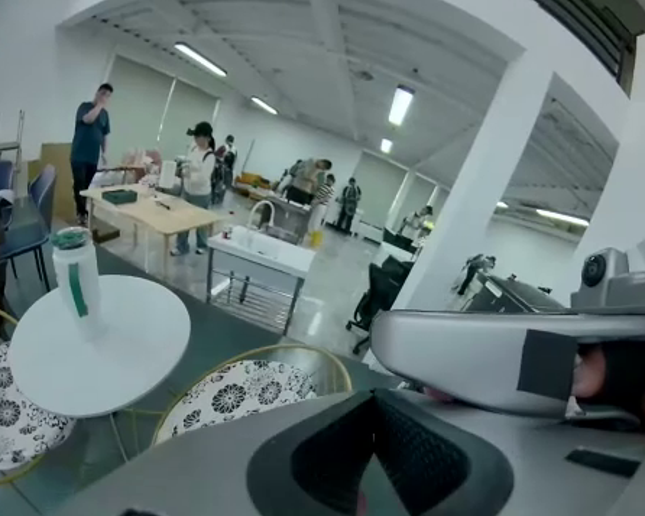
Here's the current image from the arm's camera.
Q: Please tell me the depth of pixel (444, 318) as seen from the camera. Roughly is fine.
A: 3 inches
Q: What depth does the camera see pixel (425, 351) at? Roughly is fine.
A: 3 inches
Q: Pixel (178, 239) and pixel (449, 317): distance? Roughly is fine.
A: 149 inches
